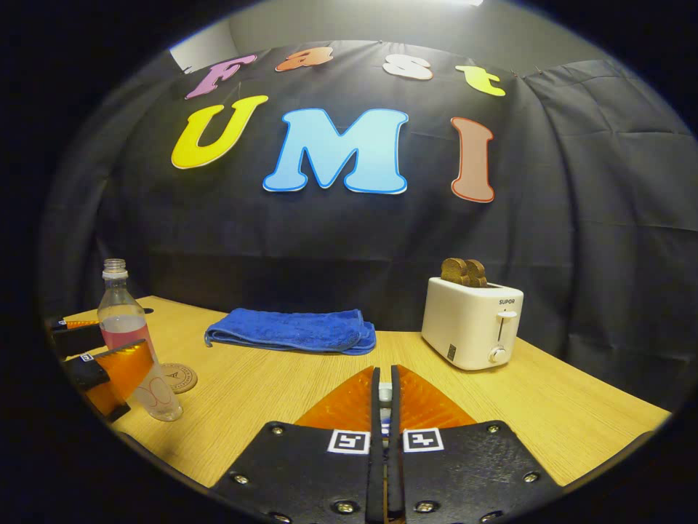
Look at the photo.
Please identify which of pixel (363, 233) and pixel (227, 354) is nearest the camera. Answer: pixel (227, 354)
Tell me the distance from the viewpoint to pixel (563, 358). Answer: about 38.4 cm
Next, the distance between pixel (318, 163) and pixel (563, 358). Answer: about 90.5 cm
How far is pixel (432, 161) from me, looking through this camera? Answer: about 53.5 cm
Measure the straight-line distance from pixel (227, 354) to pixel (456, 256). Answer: about 58.2 cm
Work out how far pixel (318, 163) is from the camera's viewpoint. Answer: about 53.6 cm
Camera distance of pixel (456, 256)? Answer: about 55.3 cm
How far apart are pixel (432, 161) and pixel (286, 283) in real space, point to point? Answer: about 52.2 cm
